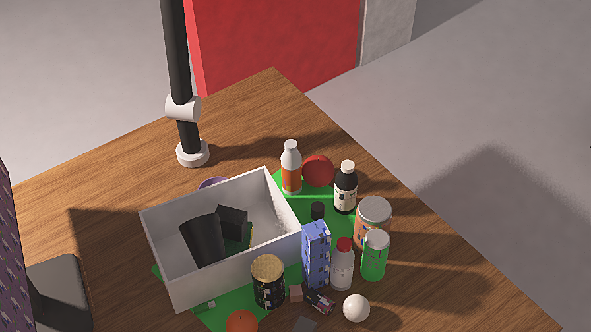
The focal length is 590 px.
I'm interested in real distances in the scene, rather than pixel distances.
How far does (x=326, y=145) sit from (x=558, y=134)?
149.9cm

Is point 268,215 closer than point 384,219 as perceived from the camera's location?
No

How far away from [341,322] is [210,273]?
0.954ft

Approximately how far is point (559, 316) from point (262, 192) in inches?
49.13

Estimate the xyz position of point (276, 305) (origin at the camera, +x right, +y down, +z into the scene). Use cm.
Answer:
(-4.1, 29.3, 123.8)

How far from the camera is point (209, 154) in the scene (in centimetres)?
153.8

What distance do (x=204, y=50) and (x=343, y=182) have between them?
1148 mm

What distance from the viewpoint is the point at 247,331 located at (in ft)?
3.822

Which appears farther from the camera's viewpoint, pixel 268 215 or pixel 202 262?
pixel 268 215

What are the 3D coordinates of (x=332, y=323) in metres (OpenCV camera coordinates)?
(0.077, 0.328, 1.228)

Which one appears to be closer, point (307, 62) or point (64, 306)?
point (64, 306)

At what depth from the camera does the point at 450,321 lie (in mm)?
1229

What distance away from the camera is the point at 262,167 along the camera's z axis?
1.355 m

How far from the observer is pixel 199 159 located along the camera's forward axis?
1.498 metres

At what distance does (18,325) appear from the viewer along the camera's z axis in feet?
3.200

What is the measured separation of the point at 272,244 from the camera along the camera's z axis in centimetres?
122.6

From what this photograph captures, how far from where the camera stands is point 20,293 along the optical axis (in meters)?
1.062
